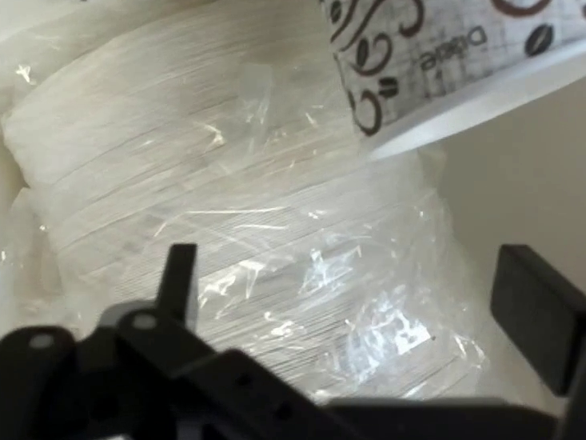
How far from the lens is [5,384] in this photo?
0.093 m

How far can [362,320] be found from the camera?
259 millimetres

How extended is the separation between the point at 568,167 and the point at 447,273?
195 mm

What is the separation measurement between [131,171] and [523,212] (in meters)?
0.298

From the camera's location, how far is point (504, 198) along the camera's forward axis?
17.55 inches

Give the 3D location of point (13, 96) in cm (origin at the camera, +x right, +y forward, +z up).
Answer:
(-14.5, 28.9, 6.4)

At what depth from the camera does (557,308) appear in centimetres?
13.8

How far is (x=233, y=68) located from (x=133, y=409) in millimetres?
186

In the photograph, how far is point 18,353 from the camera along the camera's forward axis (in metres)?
0.101

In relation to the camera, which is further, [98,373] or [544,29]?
[544,29]

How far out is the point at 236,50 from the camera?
0.270 m

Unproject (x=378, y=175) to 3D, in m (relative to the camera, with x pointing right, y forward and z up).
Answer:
(0.039, 0.278, 0.021)

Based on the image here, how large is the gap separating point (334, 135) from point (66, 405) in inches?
7.47

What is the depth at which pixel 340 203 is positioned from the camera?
0.267 m

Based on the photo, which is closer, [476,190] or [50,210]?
[50,210]

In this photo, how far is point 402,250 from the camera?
27.6 centimetres

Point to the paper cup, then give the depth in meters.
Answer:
(463,17), 0.158 meters

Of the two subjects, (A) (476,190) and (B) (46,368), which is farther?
(A) (476,190)
